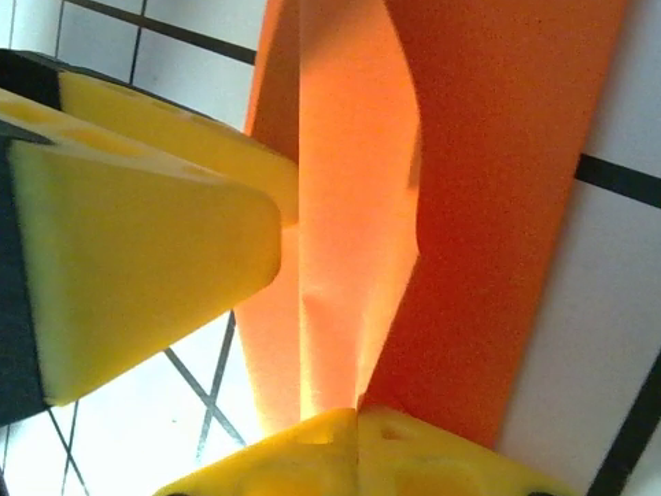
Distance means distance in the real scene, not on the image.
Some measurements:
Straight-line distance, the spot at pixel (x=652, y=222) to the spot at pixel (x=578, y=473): 0.040 metres.
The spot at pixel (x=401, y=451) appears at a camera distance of 0.074 metres.
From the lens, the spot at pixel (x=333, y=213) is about 0.115 metres away.
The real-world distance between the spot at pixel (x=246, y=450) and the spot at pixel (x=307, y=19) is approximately 0.090 metres.
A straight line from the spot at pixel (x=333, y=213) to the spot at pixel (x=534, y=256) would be 0.044 metres long.
